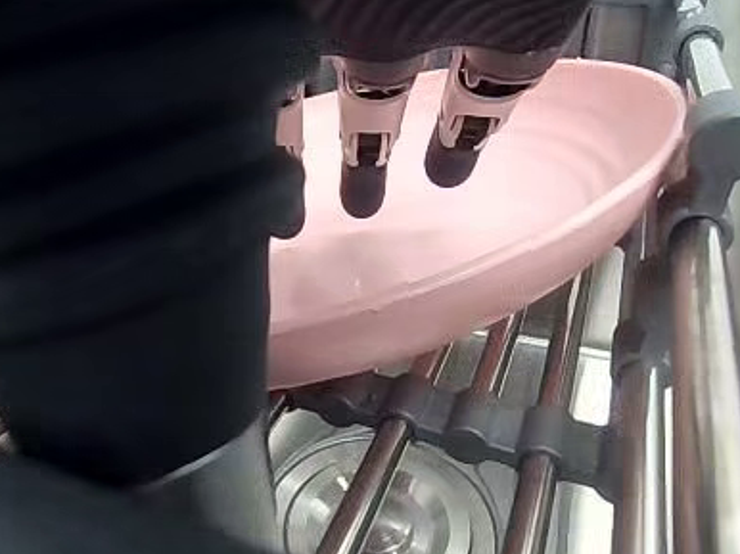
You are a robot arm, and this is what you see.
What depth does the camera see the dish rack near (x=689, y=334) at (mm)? I'd estimate 113 millimeters.
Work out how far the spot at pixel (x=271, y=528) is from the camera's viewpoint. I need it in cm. I'd say 7.2 centimeters.
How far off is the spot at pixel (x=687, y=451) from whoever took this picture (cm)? The camera is 8.8 centimeters from the spot at pixel (x=687, y=451).
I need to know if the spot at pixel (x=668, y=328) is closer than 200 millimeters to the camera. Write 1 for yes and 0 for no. 1
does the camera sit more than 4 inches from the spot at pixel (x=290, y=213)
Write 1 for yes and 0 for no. 0
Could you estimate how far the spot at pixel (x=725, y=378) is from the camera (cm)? Close to 9.7 centimeters.
